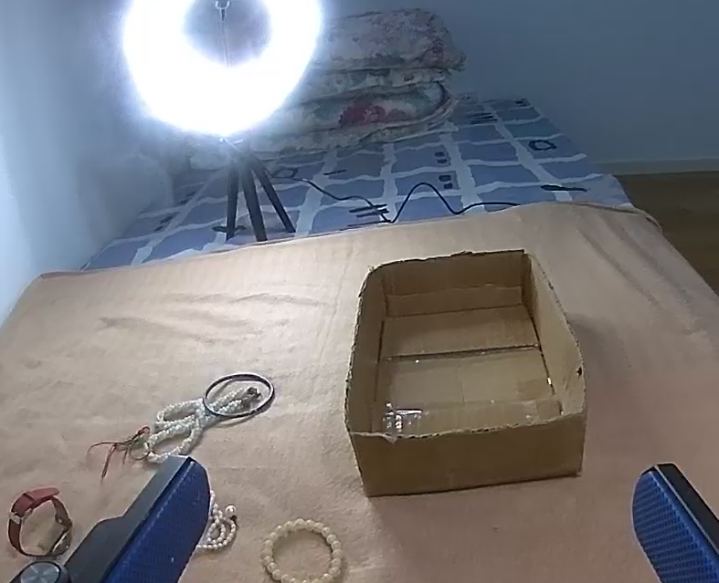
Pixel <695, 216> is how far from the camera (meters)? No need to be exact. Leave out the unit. 1.47
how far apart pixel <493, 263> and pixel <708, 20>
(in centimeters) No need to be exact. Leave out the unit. 171
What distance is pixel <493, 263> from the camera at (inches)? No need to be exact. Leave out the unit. 23
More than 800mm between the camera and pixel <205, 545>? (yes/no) No
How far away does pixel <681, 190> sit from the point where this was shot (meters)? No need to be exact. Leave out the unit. 1.66
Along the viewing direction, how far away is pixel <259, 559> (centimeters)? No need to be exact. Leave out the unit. 36
